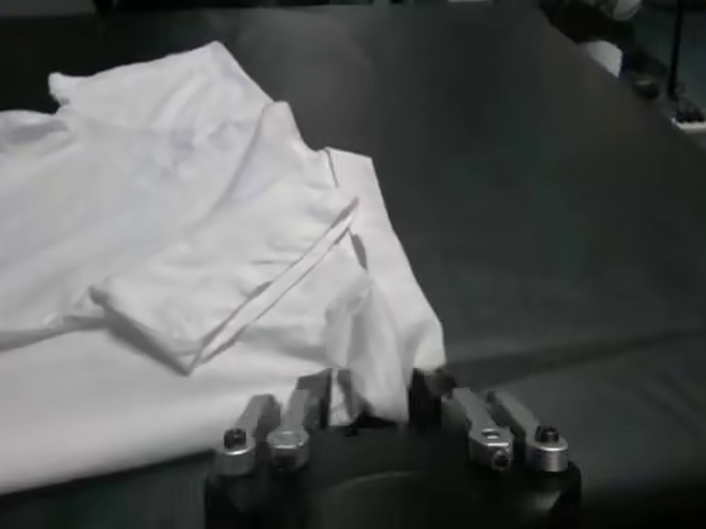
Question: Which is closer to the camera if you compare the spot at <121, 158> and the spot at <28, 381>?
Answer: Closer: the spot at <28, 381>

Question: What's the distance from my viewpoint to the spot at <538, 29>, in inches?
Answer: It's 25.0 inches away.

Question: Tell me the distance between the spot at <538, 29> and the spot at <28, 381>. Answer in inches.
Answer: Close to 27.0 inches.

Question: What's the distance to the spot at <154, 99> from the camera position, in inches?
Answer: Roughly 17.7 inches.

